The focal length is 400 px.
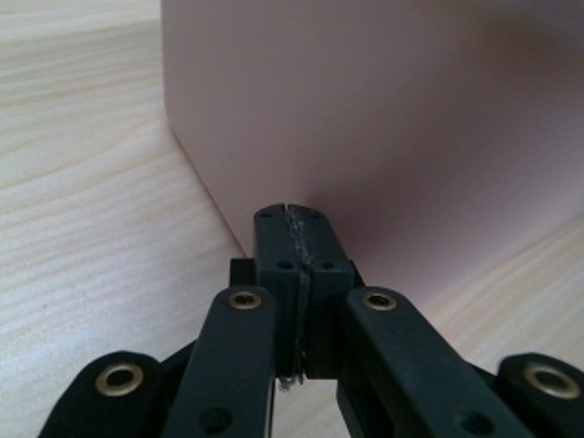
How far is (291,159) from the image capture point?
97 millimetres

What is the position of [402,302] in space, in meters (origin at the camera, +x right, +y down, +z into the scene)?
(0.020, 0.015, 0.075)

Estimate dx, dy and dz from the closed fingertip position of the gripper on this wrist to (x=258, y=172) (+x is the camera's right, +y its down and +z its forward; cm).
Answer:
(-0.9, -2.1, 0.7)

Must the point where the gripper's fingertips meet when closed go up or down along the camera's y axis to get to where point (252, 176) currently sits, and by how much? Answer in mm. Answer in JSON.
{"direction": "up", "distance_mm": 20}

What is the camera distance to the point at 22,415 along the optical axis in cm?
11.1

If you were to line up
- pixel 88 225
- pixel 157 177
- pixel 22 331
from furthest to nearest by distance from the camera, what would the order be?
pixel 157 177 > pixel 88 225 > pixel 22 331

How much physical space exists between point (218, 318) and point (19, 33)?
232mm

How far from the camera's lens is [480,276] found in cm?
18.8

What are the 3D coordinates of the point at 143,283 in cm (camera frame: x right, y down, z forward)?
(-5.6, 2.4, 14.4)

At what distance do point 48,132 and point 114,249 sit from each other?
2.84 inches

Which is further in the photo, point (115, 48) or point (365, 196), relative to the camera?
point (115, 48)

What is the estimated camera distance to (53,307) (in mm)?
131

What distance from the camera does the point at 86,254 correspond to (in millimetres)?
145

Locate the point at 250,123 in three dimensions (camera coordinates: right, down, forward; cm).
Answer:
(-1.2, -2.7, 10.9)

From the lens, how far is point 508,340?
6.76 inches

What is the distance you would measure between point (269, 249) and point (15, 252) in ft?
0.36

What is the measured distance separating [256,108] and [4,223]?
0.12m

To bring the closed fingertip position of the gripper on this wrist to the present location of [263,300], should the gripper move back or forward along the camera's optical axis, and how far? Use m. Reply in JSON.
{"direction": "back", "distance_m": 0.040}

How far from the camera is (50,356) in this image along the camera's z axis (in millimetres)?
122

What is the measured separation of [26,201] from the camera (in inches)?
5.93

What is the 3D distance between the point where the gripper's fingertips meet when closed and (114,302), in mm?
72

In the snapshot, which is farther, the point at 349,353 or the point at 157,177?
the point at 157,177

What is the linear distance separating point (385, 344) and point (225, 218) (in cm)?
11.1

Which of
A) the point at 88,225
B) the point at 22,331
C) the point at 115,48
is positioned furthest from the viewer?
the point at 115,48

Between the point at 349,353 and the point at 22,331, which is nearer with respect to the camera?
the point at 349,353

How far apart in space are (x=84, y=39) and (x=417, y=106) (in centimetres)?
22.2

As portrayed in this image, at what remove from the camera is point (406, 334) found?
66mm
